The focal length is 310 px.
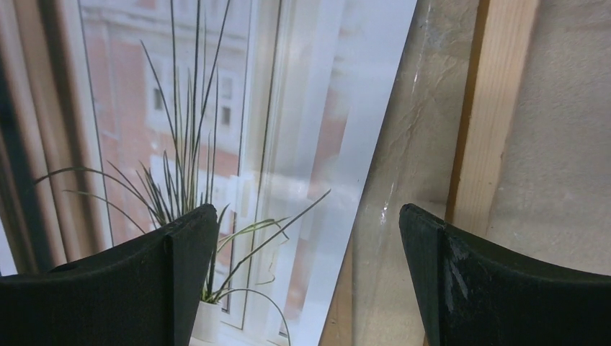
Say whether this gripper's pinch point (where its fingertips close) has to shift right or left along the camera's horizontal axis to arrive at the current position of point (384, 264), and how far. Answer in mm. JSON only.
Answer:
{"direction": "right", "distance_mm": 44}

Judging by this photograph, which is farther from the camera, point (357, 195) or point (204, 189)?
point (204, 189)

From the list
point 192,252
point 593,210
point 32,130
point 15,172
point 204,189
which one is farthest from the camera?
point 15,172

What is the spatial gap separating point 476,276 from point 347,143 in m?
0.088

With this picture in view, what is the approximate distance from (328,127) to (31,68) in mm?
191

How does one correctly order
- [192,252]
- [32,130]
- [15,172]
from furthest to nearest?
1. [15,172]
2. [32,130]
3. [192,252]

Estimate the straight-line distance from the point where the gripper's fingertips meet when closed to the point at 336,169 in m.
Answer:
0.027

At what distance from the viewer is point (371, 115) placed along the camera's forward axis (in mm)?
147

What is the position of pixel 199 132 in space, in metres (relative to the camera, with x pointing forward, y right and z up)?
(0.174, -0.063, 0.025)

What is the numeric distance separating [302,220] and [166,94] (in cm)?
10.2

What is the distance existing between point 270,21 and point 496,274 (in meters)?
0.130

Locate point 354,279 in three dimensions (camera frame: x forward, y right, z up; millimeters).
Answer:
(189, 26, -61)

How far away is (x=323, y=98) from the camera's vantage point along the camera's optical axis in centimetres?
14.7

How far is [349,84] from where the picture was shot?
14.3 centimetres

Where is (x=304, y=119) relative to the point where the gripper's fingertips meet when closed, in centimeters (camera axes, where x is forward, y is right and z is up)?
(0.4, -0.2, 4.4)

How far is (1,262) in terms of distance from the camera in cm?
29.2

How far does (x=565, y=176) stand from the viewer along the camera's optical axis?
13.6 centimetres

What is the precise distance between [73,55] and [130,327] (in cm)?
17.4

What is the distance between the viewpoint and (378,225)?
17.1 centimetres

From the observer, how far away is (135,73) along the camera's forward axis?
17.1 cm

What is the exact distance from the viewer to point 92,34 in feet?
0.555

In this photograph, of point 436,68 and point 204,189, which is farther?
point 204,189

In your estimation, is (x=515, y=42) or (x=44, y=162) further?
(x=44, y=162)

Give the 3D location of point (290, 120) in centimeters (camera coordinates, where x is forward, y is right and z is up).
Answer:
(15.6, -1.0, 2.9)

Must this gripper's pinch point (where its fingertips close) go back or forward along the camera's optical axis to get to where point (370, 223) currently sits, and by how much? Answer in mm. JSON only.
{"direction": "forward", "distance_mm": 22}

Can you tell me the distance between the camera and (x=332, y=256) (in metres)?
0.183

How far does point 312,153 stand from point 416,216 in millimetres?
61
